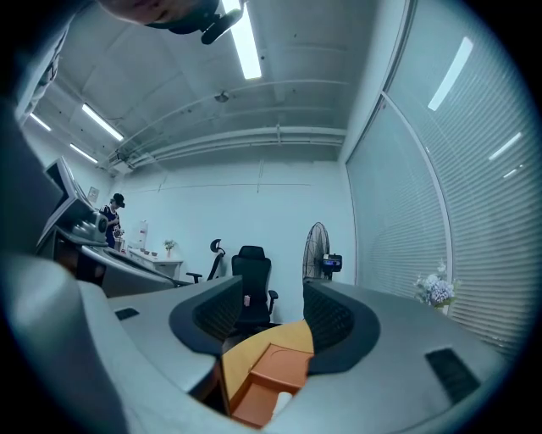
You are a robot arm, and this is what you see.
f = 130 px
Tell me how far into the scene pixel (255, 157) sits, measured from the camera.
Somewhere near 2395 millimeters.
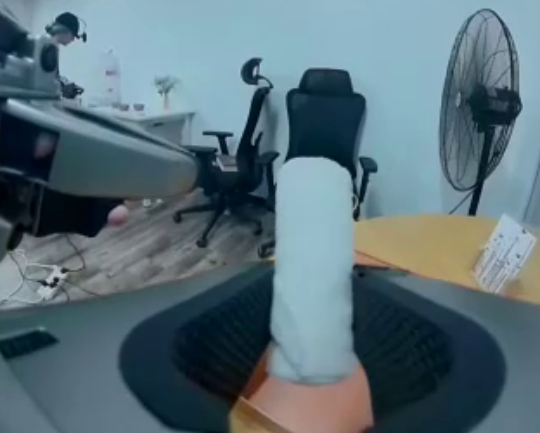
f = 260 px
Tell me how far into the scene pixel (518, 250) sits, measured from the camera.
Somewhere near 339 millimeters.
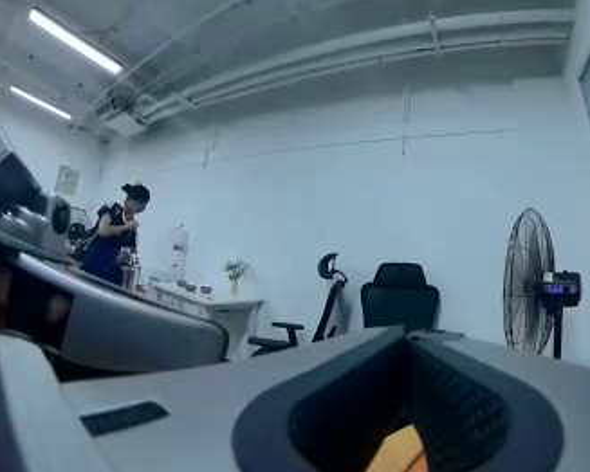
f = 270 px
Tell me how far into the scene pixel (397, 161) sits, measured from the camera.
Somewhere near 2030 millimeters.
